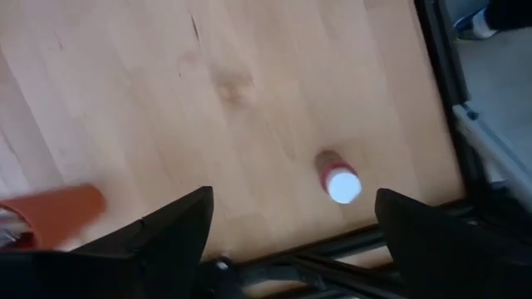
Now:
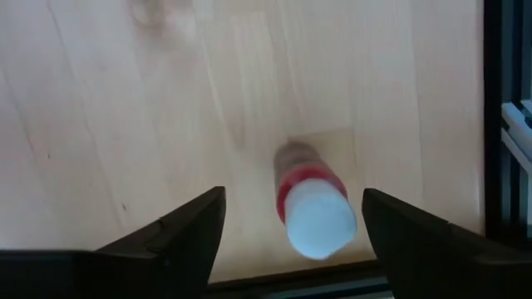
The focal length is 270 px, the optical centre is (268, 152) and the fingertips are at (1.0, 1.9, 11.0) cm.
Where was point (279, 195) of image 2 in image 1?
[322, 182]
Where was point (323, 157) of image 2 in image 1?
[344, 157]
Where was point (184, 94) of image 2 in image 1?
[254, 133]
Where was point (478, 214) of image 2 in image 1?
[456, 179]
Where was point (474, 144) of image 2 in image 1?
[441, 134]
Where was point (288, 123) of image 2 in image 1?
[319, 140]
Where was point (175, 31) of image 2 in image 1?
[244, 98]
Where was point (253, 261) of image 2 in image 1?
[311, 231]
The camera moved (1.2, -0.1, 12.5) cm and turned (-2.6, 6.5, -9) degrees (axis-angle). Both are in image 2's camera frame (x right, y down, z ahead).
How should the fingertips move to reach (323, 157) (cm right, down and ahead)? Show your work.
Same point in image 1: (344, 157)
Lens distortion: small, but there's too little parallax to triangulate reliably
Depth ≈ 19.7 cm
Right of the camera = (x - centre x) * depth / focal length = (323 - 268) * 19.7 / 270 = 4.0 cm
Down from the camera = (y - centre y) * depth / focal length = (157 - 152) * 19.7 / 270 = 0.4 cm
Offset = (right, down, depth) - fingertips = (4.0, 0.4, 19.7) - (1.0, 1.9, 11.0) = (3.0, -1.5, 8.7) cm
Would the fingertips close on that exact spot? no
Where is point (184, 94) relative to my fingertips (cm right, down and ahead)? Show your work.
Same point in image 1: (254, 133)
Lens distortion: small
Corrected for the turn = (254, 133) rotated by (2.6, -6.5, 9) degrees = (227, 116)
Parallax in x = 227 - 184 = 43 px
Pixels from centre = 227 - 268 = -41 px
Depth = (focal length * move right - pixels from centre * move ahead) / parallax = (270 * 1.2 - (-41) * 12.5) / 43 = (324 - (-512.5)) / 43 = 836.5 / 43 = 19.5 cm
Right of the camera = (x - centre x) * depth / focal length = (184 - 268) * 19.5 / 270 = -6.1 cm
Down from the camera = (y - centre y) * depth / focal length = (94 - 152) * 19.5 / 270 = -4.2 cm
Offset = (right, down, depth) - fingertips = (-6.1, -4.2, 19.5) - (1.0, 1.9, 11.0) = (-7.1, -6.1, 8.5) cm
Would the fingertips close on that exact spot? no
